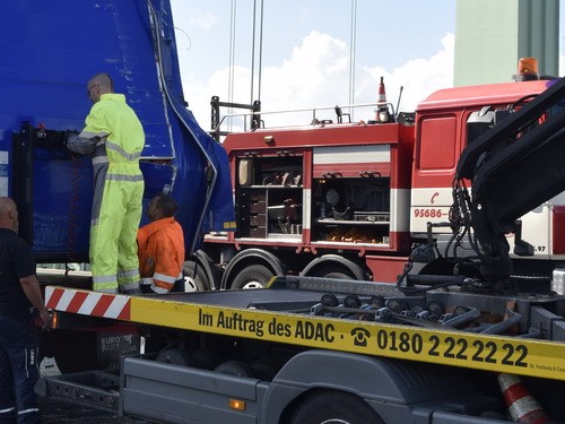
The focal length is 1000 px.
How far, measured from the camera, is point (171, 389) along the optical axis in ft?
19.1

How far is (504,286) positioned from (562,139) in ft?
3.31

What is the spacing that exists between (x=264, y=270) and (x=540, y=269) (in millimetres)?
4115

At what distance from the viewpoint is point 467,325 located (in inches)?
202

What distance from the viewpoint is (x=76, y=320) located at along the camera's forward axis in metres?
6.90

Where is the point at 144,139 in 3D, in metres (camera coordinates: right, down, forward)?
(-1.08, -0.57, 7.77)

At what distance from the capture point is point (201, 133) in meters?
8.44

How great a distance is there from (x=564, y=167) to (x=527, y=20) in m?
17.7

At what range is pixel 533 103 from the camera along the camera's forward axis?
5756 millimetres

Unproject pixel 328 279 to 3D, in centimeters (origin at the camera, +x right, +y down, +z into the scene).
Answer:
(35, 53, 774)

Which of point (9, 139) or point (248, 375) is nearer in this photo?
point (248, 375)

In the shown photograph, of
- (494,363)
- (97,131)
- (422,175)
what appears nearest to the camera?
(494,363)

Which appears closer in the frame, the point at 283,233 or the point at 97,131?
the point at 97,131

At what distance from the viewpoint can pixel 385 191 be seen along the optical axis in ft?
37.7

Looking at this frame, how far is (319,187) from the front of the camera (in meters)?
12.1

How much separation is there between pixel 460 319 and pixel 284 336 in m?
0.90

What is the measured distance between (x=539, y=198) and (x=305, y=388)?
195 cm

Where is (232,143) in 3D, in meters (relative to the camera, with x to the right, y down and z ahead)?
(-0.67, -0.91, 13.19)

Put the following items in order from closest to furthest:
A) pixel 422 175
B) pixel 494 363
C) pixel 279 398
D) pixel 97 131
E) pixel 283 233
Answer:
pixel 494 363, pixel 279 398, pixel 97 131, pixel 422 175, pixel 283 233

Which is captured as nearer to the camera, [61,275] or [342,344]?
[342,344]

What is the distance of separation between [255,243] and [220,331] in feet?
23.8

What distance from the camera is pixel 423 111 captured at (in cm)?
1060

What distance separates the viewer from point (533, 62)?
1057 centimetres
